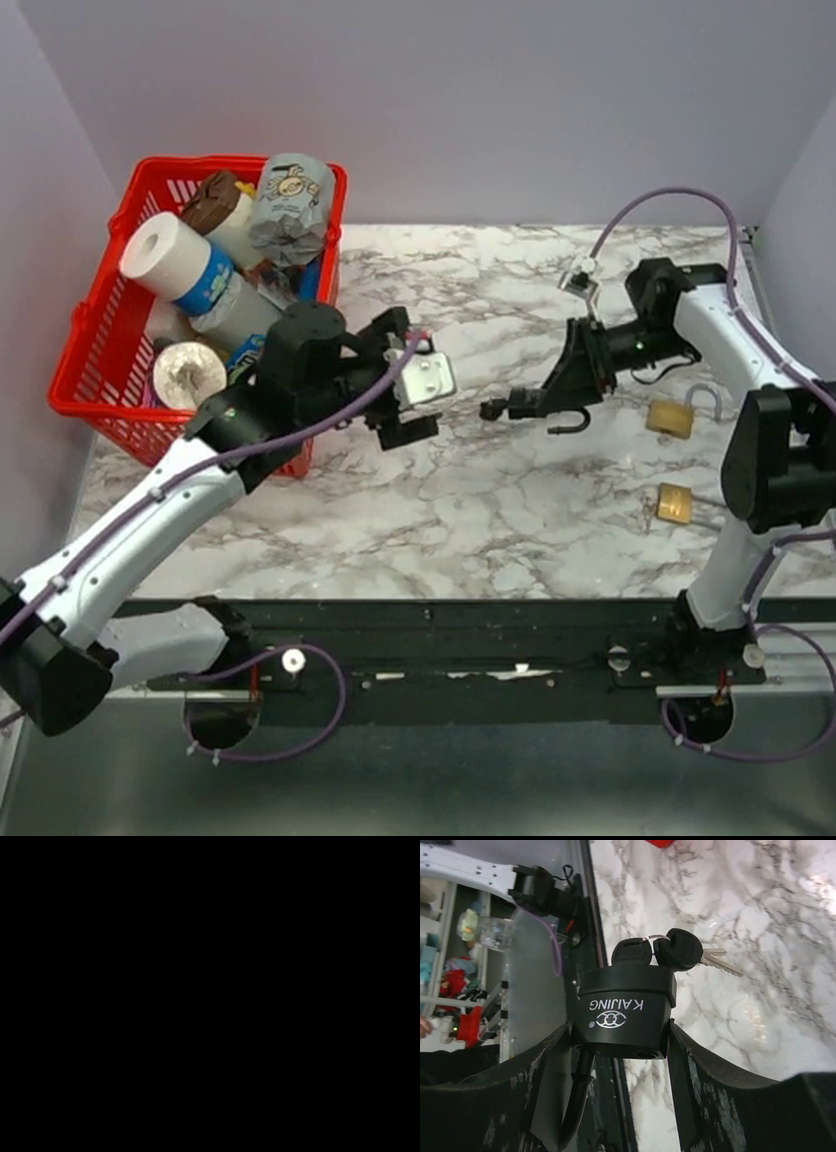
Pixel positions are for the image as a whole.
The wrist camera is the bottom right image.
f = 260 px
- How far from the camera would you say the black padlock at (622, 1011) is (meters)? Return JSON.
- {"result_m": 0.130}
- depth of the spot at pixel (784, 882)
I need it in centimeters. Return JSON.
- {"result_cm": 27.5}
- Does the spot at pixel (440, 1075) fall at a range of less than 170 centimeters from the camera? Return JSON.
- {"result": true}
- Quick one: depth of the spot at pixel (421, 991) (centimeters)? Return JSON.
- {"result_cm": 176.8}
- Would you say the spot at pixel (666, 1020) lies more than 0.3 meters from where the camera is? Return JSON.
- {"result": false}
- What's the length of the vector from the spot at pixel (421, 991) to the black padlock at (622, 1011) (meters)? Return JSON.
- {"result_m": 2.195}
